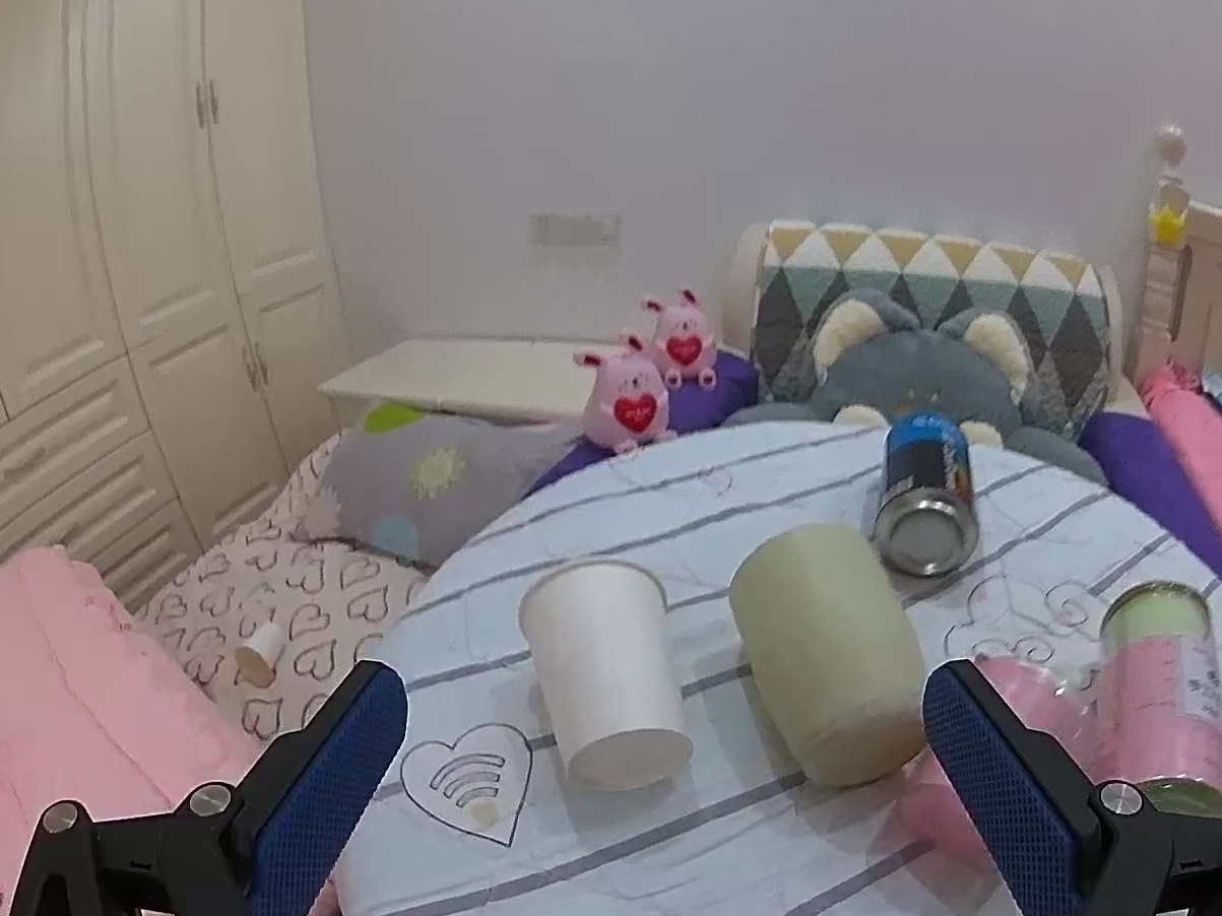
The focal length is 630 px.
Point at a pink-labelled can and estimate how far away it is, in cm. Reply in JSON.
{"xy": [1163, 692], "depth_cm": 18.7}
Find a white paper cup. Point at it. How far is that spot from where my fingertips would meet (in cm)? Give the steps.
Where the fingertips would meet: pixel (659, 647), depth ≈ 13.1 cm
White paper cup: pixel (606, 676), depth ≈ 24.7 cm
Forward = object depth − fingertip depth = 24.7 − 13.1 = 11.6 cm
Right of the fingertips ≈ -2.1 cm
Down from the fingertips ≈ 4.4 cm
Distance = √(forward² + right² + down²) = √(11.6² + (-2.1)² + 4.4²) = 12.6 cm
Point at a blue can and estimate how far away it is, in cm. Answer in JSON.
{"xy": [924, 494], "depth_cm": 34.8}
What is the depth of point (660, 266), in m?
1.406
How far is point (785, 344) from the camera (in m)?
1.117
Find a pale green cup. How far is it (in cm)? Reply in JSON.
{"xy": [823, 666], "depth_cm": 24.2}
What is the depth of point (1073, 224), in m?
0.970
